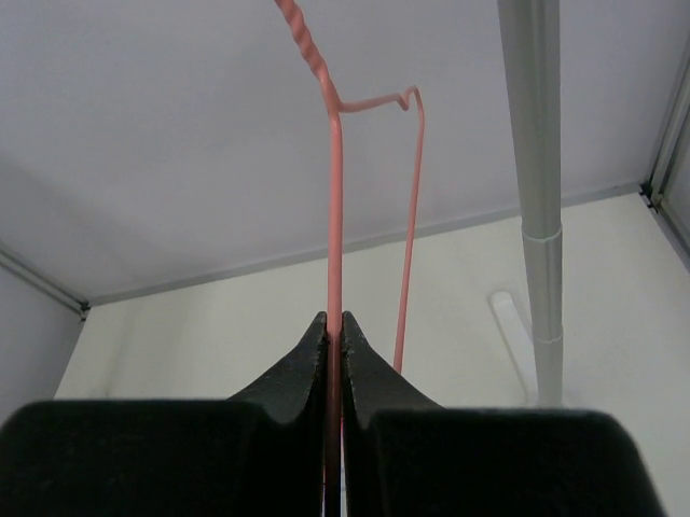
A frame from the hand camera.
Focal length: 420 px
Q: Please tell me the depth of point [214, 71] as seen from the camera.
A: 55.9 centimetres
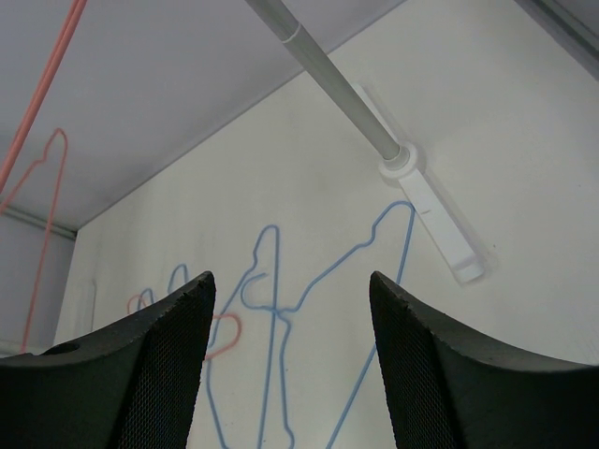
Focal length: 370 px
Q: Please tell me the depth of point [283, 80] as seen from the camera.
A: 77.9 centimetres
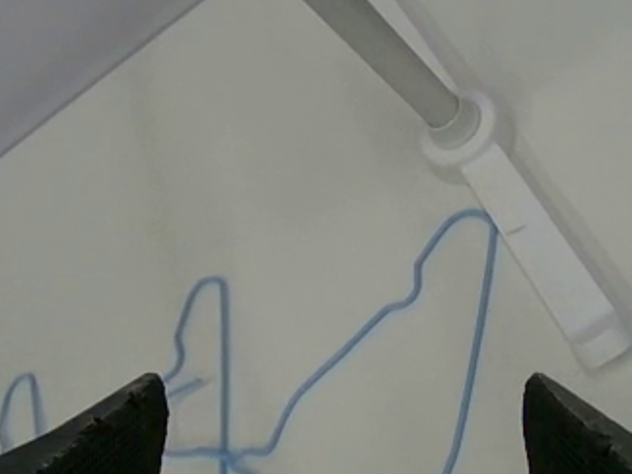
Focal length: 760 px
Q: Please tell me the depth of point [539, 249] as seen from the camera.
A: 43.0 centimetres
